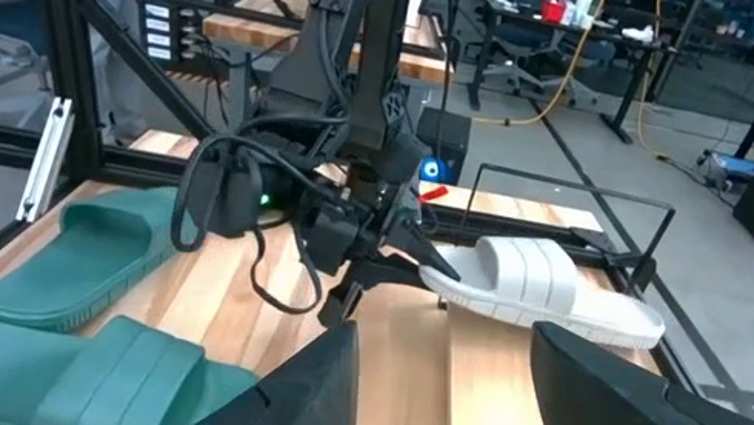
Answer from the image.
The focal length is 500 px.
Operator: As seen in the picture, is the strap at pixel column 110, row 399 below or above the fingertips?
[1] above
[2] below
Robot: 2
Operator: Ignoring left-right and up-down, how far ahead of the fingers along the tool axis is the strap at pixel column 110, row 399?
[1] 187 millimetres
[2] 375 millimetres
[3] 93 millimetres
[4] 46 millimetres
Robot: 1
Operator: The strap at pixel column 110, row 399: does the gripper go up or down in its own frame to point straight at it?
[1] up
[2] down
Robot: 2
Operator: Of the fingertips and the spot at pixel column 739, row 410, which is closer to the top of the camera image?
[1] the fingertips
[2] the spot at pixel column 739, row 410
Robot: 1
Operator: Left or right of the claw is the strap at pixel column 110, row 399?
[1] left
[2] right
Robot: 1
